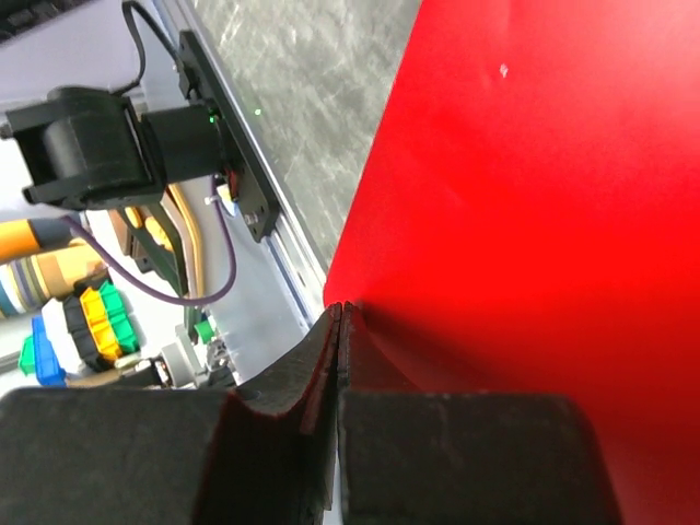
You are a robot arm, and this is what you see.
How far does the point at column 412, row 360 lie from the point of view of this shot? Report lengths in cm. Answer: about 12.8cm
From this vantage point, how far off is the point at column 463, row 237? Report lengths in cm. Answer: about 9.3cm
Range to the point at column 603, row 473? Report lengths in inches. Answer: about 1.2in
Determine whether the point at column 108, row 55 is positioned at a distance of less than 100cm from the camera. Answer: yes
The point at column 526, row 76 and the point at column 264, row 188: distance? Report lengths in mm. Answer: about 306mm
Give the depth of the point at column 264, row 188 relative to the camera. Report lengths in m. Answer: about 0.353m
